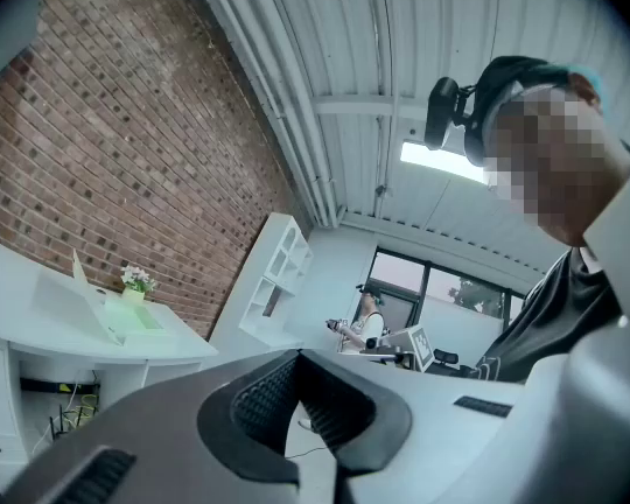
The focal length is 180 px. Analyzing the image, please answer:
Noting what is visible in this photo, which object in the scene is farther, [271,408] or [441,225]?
[441,225]

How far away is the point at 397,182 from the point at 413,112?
99.2cm

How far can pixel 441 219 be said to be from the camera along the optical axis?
2.266 meters

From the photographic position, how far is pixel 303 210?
2.642 m

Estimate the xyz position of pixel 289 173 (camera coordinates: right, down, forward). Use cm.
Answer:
(-29.7, -96.9, 204.6)

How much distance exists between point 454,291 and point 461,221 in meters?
1.202

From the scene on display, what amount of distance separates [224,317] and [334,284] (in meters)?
1.627

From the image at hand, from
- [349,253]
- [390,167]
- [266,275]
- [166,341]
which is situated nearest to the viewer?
[166,341]

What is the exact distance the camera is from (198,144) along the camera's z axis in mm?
934

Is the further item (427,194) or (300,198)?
(300,198)

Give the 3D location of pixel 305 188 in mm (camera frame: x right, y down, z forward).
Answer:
(-124, -834, 2233)

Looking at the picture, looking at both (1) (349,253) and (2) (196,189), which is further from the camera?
(1) (349,253)

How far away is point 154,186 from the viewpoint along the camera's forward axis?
756 millimetres

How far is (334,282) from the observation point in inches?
102.46

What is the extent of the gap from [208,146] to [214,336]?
1.567 m

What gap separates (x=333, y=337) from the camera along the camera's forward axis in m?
2.262

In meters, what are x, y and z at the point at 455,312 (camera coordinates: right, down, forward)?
(2.314, 0.948, 2.384)

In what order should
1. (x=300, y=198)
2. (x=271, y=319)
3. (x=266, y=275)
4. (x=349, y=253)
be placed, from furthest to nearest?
(x=349, y=253) > (x=300, y=198) > (x=271, y=319) > (x=266, y=275)

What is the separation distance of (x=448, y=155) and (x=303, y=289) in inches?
92.16

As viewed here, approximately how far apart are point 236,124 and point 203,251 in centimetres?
104.3

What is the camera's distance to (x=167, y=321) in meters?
0.738

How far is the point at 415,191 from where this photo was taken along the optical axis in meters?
2.062

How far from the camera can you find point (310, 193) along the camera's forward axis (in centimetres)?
232.5
